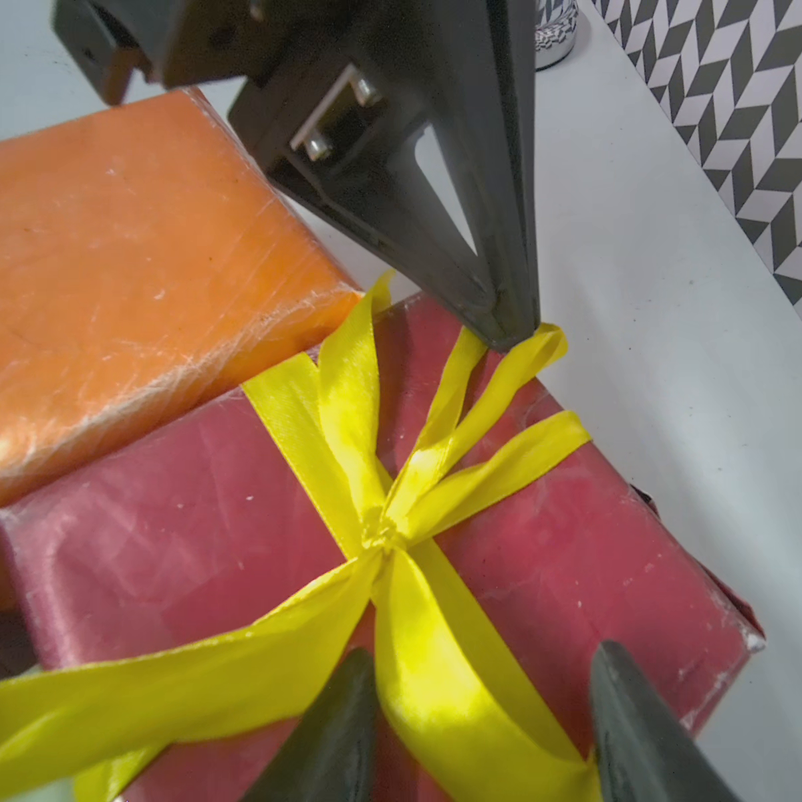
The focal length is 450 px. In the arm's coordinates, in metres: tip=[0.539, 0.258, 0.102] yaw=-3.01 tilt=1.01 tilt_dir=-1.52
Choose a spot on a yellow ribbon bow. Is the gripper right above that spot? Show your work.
Yellow ribbon bow: at (383, 536)
Spot straight below the gripper: (440, 668)
Gap right in the image ≈ -0.014 m
Gap up in the image ≈ 0.025 m
Image right, in the arm's axes = (cos(yaw), sin(yaw)) = (cos(-3.01), sin(-3.01)) = (-0.991, -0.131)
Image up, in the arm's axes = (-sin(yaw), cos(yaw)) = (0.131, -0.991)
Move = gap right × image right + gap up × image up = -0.014 × (-0.991, -0.131) + 0.025 × (0.131, -0.991) = (0.017, -0.023) m
Goal = tip + move = (0.539, 0.258) + (0.017, -0.023) = (0.556, 0.235) m
Distance to move = √(0.017² + (-0.023)²) = 0.029 m
Lined up (within 0.02 m)? 0.029 ≥ 0.02, so no
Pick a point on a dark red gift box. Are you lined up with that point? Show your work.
Dark red gift box: at (544, 557)
Spot straight below the gripper: (440, 668)
Gap right in the image ≈ 0.025 m
Gap up in the image ≈ 0.024 m
Image right, in the arm's axes = (cos(yaw), sin(yaw)) = (cos(-3.01), sin(-3.01)) = (-0.991, -0.131)
Image up, in the arm's axes = (-sin(yaw), cos(yaw)) = (0.131, -0.991)
Move = gap right × image right + gap up × image up = 0.025 × (-0.991, -0.131) + 0.024 × (0.131, -0.991) = (-0.022, -0.027) m
Goal = tip + move = (0.539, 0.258) + (-0.022, -0.027) = (0.517, 0.231) m
Distance to move = √((-0.022)² + (-0.027)²) = 0.035 m
Lined up (within 0.02 m)? 0.035 ≥ 0.02, so no
